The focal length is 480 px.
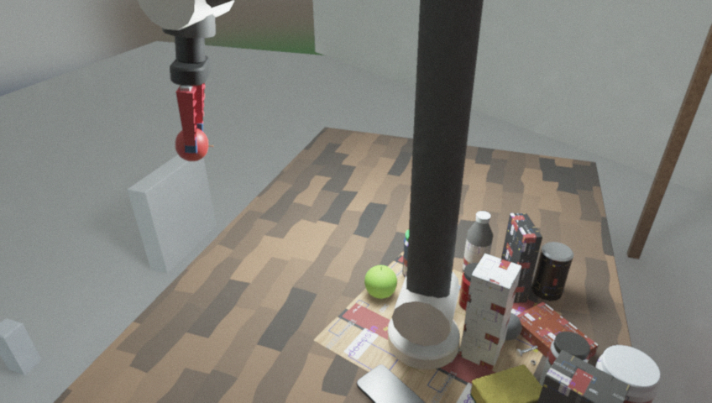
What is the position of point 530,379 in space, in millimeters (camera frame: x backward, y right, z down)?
(-847, 309, 316)

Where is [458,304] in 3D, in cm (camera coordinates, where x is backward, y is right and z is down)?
(-106.3, 22.7, 22.9)

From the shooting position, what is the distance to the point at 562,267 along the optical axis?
101.4 cm

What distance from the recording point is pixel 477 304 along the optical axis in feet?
2.808

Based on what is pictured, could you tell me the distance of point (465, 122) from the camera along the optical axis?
69.2 cm

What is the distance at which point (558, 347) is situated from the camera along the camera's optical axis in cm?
80.1

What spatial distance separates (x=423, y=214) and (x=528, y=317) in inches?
15.66

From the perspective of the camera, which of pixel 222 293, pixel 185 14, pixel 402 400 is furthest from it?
pixel 222 293

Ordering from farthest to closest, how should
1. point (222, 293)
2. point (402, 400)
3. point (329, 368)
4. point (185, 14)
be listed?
point (222, 293), point (329, 368), point (402, 400), point (185, 14)

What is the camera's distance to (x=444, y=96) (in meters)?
0.659

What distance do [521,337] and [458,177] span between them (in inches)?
17.27

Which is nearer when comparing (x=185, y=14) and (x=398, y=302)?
(x=185, y=14)

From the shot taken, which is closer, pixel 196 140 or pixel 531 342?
pixel 196 140

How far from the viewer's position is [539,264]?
3.442 ft

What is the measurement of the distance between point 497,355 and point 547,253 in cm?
25.1

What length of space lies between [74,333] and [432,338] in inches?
67.40

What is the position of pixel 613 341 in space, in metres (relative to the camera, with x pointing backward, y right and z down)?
(-0.972, 0.523, 0.284)

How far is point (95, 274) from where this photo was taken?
7.464ft

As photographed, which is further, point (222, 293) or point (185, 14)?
point (222, 293)

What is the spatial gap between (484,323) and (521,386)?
0.395 feet

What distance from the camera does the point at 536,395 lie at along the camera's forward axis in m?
0.819

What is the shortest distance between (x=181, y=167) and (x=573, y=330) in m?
1.838

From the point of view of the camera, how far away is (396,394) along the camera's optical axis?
86.0cm
